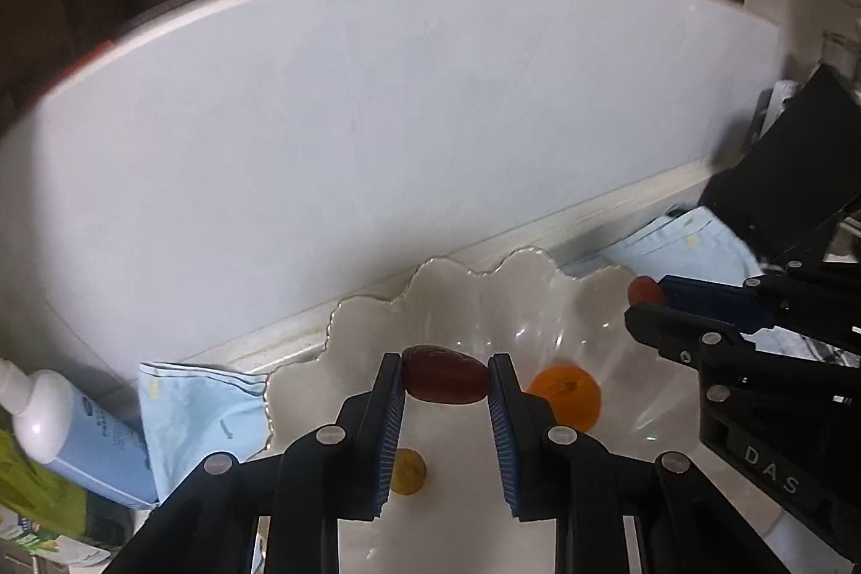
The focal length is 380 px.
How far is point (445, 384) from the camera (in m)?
0.113
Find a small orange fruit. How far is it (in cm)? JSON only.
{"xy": [565, 396], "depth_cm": 20.0}
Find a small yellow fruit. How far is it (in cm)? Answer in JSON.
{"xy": [405, 472], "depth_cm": 19.0}
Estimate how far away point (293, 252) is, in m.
0.202
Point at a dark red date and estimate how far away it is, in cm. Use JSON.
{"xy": [445, 374], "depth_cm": 11.3}
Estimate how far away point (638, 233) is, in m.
0.331
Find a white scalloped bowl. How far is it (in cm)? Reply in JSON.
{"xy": [512, 281], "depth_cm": 24.6}
